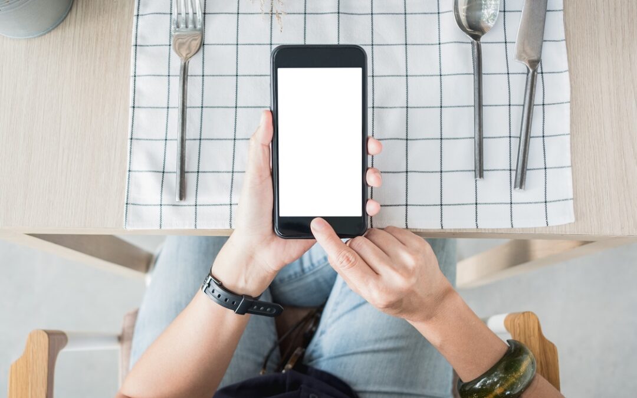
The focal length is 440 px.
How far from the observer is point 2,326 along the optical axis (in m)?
1.14

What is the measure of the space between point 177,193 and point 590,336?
1.13m

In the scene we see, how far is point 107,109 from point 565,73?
58cm

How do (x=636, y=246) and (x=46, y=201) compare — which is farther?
(x=636, y=246)

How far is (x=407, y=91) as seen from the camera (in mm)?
562

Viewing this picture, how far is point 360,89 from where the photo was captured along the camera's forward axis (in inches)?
19.6

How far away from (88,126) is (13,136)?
0.31 feet

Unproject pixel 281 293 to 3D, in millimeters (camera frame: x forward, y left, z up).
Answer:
(745, 62, -160)

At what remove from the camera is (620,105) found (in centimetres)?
56

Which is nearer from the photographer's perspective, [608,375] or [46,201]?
[46,201]

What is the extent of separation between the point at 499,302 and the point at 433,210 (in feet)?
2.49

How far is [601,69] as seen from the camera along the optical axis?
562 millimetres

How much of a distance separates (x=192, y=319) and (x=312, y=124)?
302 millimetres

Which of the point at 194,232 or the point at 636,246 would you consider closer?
the point at 194,232

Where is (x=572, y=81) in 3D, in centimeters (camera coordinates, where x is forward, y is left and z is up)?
(56, -32, 15)

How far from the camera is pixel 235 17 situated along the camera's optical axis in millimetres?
573

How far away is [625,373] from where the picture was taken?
1.13 meters

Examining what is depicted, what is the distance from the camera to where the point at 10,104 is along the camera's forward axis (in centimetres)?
56

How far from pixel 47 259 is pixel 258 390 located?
827 millimetres

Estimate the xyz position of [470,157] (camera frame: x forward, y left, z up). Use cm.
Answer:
(55, -19, 5)

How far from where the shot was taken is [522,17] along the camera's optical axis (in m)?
0.55
